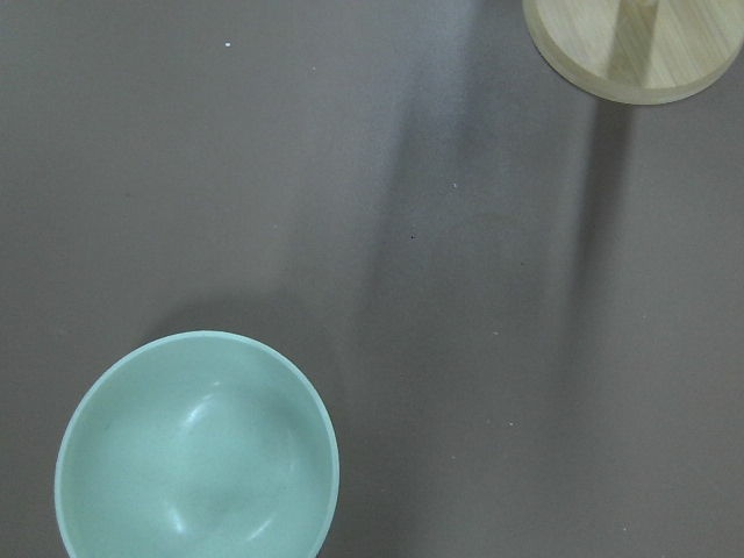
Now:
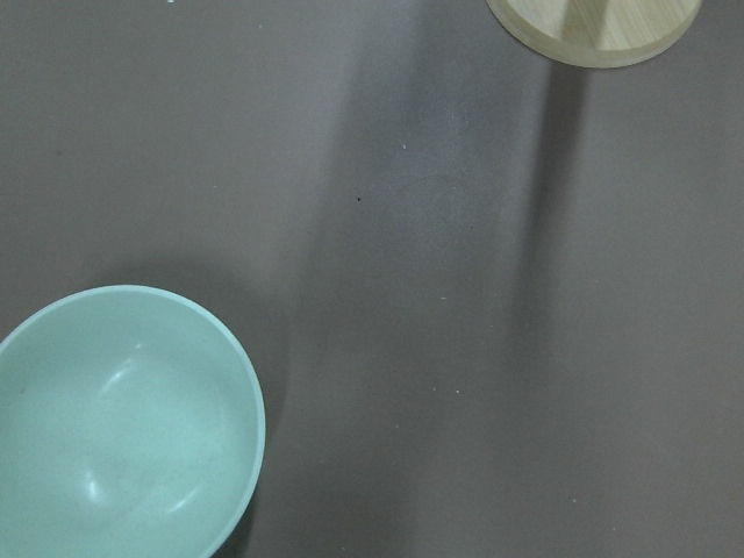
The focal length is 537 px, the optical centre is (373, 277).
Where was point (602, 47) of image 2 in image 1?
[648, 85]
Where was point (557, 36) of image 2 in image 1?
[603, 75]
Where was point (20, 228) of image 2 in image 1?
[93, 267]
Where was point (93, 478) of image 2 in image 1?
[170, 505]
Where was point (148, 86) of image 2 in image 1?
[209, 129]
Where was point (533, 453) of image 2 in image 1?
[584, 484]
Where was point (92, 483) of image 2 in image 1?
[169, 510]
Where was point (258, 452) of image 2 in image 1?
[333, 489]
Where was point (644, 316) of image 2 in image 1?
[690, 350]
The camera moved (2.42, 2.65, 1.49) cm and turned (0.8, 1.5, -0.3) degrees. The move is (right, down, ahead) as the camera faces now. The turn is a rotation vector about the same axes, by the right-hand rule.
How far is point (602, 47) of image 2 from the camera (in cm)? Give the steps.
In image 1: (648, 85)
Lens distortion: small
Without the rotation = (648, 85) rotated by (-0.8, -1.5, 0.3) degrees = (630, 97)
Parallax in y = 97 − 47 = 50 px
Pixels from centre = 97 − 277 = -180 px
Depth = (focal length × move down − pixels from centre × move ahead) ÷ parallax = (537 × 2.65 − (-180) × 1.49) ÷ 50 = (1423.05 − (-268.2)) ÷ 50 = 1691.25 ÷ 50 = 33.8 cm
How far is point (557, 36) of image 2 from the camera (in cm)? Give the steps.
In image 1: (603, 75)
Lens distortion: small
Without the rotation = (603, 75) rotated by (-0.8, -1.5, 0.3) degrees = (586, 87)
Parallax in y = 87 − 36 = 51 px
Pixels from centre = 87 − 277 = -190 px
Depth = (focal length × move down − pixels from centre × move ahead) ÷ parallax = (537 × 2.65 − (-190) × 1.49) ÷ 51 = (1423.05 − (-283.1)) ÷ 51 = 1706.15 ÷ 51 = 33.5 cm
